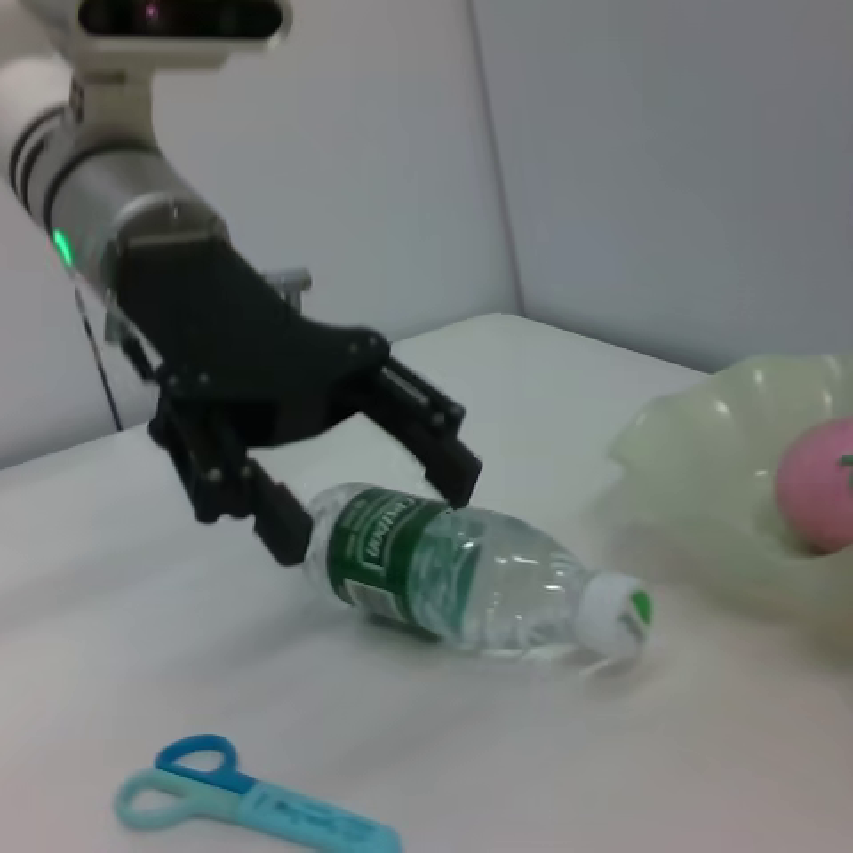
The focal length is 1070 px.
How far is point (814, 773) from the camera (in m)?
0.38
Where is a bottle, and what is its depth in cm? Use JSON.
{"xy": [468, 574], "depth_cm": 45.9}
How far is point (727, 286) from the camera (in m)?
0.72
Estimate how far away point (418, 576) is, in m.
0.47
